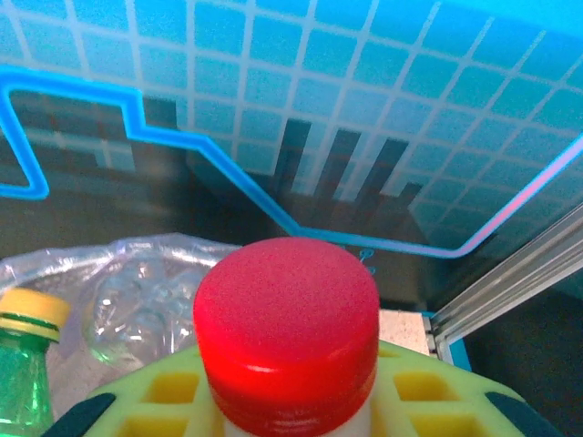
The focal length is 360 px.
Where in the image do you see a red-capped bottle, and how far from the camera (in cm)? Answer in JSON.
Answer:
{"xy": [286, 318], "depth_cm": 5.6}

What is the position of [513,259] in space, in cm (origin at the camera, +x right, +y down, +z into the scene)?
(26.7, 4.6, 42.8)

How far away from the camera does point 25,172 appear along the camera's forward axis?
1.103 feet

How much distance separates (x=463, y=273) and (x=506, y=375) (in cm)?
13.8

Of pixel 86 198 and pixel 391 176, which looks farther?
pixel 86 198

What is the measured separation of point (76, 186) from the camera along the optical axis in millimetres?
350

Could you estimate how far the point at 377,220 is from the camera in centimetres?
38.9

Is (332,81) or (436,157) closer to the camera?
(332,81)

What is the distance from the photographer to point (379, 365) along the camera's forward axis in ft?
0.238

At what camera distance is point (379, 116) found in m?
0.285

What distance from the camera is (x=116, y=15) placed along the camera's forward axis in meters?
0.228

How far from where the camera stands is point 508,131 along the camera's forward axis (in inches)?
11.50

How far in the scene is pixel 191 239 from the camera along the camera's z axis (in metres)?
0.208

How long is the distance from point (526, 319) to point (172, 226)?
43.7 centimetres

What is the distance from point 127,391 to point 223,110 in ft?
0.824

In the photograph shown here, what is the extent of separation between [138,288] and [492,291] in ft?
1.442

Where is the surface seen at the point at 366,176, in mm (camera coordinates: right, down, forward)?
(70, -43, 337)

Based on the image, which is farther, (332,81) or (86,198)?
(86,198)

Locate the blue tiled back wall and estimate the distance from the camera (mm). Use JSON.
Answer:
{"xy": [365, 92], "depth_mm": 268}
